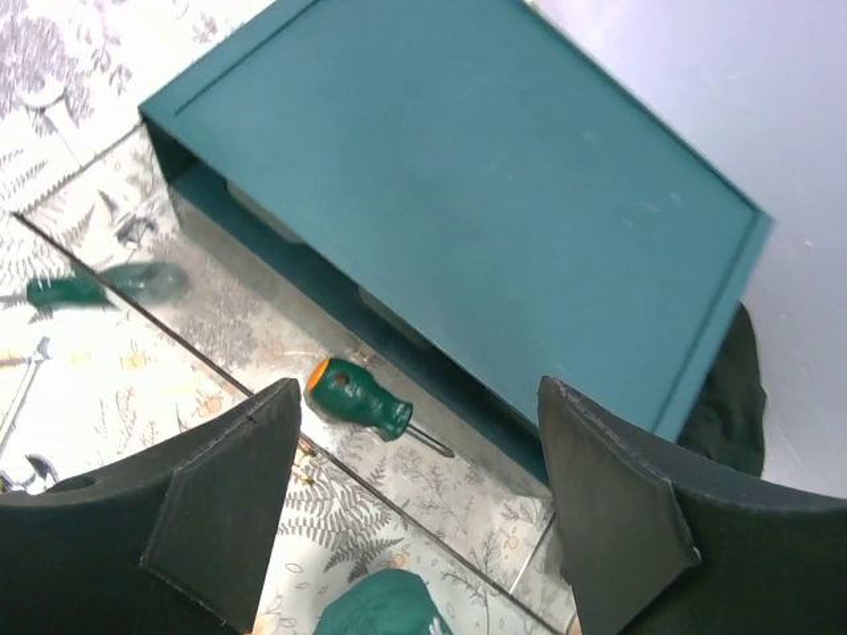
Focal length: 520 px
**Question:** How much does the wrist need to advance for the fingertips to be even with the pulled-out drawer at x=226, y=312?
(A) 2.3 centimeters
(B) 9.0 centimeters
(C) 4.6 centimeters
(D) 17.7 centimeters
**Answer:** D

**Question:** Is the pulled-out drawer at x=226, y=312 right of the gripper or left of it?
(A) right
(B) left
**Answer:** B

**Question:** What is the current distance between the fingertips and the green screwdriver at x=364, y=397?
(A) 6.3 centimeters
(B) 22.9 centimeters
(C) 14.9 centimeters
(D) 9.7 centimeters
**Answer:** C

